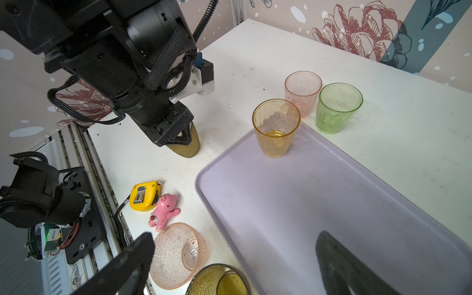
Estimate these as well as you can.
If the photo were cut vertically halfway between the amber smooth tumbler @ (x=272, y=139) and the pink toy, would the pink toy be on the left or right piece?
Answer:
left
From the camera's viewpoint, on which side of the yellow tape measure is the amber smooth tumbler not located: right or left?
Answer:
left
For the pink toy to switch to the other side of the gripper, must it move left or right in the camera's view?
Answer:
right
